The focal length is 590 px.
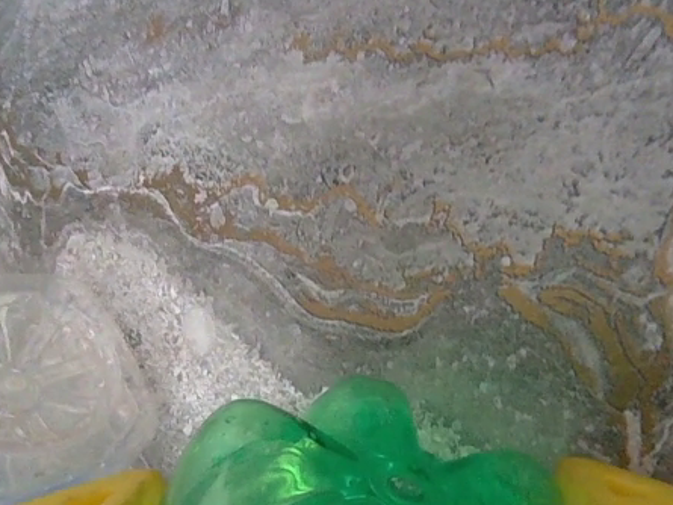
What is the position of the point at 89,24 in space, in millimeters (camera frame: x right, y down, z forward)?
(-67, -61, 162)

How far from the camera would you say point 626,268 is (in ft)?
0.288

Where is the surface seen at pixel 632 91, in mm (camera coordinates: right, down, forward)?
(43, -24, 86)

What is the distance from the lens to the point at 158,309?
153 millimetres

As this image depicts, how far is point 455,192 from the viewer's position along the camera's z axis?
10.3cm

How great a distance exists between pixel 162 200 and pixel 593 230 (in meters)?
0.103

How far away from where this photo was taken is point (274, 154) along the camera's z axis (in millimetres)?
127

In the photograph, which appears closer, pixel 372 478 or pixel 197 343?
pixel 372 478

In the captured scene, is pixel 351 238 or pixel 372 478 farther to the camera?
pixel 351 238

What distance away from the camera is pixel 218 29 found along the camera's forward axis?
13.4 centimetres

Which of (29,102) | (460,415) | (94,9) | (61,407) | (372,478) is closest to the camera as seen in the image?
(372,478)

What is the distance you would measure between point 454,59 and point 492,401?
5.9 cm

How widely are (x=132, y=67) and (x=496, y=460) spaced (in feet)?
0.418

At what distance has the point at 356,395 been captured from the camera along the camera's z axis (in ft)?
0.308

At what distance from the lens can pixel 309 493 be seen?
0.077 m

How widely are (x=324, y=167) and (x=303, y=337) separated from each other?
36mm

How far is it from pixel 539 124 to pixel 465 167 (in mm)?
14

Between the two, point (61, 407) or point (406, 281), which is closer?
point (406, 281)

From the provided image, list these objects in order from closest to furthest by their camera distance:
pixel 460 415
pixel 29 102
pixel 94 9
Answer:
pixel 460 415, pixel 94 9, pixel 29 102

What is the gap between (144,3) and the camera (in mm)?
148

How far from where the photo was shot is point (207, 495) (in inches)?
3.20

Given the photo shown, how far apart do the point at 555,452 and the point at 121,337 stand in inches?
4.50

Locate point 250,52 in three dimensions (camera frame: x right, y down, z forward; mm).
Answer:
(-19, -43, 129)
